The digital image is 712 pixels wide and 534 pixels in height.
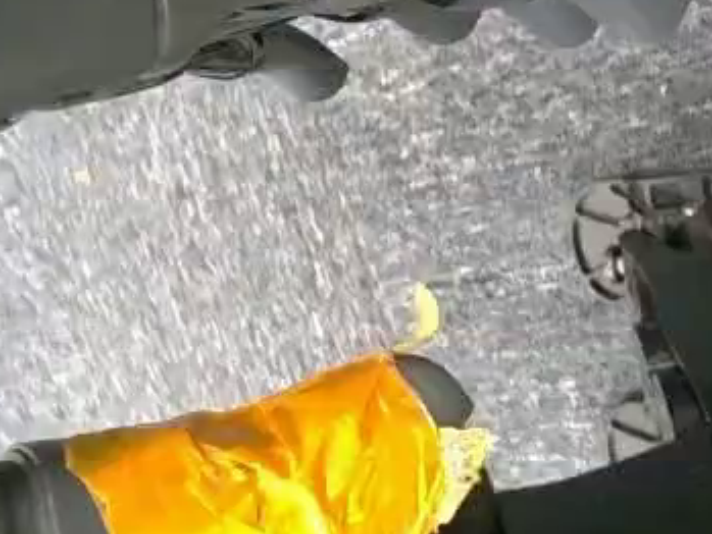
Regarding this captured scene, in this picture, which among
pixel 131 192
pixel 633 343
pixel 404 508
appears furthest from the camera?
pixel 131 192

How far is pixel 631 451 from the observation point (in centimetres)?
67.6

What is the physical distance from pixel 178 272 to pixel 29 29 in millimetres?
789

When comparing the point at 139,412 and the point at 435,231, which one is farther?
the point at 139,412

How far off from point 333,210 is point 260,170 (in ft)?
0.27

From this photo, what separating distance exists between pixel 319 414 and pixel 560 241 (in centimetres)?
52.7

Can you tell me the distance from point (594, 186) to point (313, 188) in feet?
0.86

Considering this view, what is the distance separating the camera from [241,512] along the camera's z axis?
15.9cm

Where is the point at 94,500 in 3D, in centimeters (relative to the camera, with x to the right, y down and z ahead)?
(-4.3, 3.9, 15.2)

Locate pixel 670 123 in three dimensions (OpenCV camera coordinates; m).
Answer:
(0.219, -0.100, 0.590)

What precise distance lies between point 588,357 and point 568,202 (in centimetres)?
12.9

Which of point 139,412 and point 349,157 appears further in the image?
point 139,412

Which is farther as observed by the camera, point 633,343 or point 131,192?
point 131,192

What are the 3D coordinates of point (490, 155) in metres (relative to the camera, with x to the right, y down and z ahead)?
(0.106, -0.086, 0.678)

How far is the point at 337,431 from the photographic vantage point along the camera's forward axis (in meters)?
0.17

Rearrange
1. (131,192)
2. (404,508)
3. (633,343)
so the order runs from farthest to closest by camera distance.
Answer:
1. (131,192)
2. (633,343)
3. (404,508)

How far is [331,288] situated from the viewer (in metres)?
0.81

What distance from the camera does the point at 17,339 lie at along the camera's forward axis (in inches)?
44.46

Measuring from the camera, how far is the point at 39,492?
0.493 feet

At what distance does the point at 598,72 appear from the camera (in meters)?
0.61

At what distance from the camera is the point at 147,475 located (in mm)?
157

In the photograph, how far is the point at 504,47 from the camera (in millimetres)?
643

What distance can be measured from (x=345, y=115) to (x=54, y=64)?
608mm
